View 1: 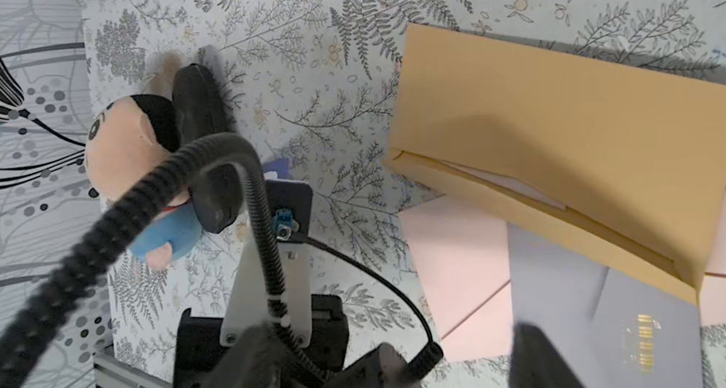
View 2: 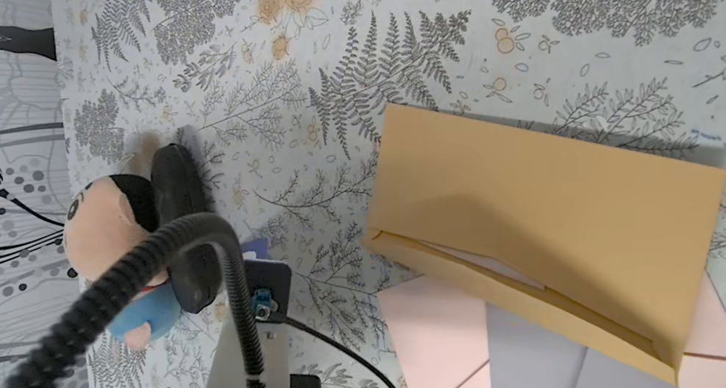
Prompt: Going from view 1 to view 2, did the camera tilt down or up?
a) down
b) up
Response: b

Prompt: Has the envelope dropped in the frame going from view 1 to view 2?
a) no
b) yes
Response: b

